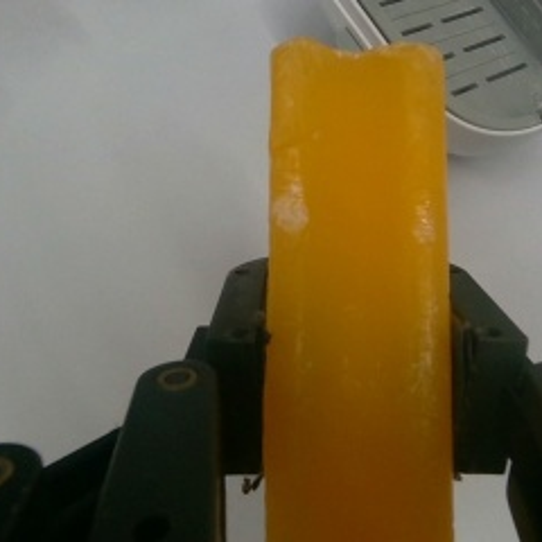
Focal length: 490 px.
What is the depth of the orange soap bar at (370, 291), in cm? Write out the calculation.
Real span ≈ 2.9 cm
Edge pixels: (267, 291), (448, 291)
Span in pixels = 448 - 267 = 181 px
Depth = focal length × real span / span in pixels = 490 × 2.9 / 181 = 7.9 cm
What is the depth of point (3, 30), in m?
0.246
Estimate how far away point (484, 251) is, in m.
0.221
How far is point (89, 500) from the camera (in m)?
0.064
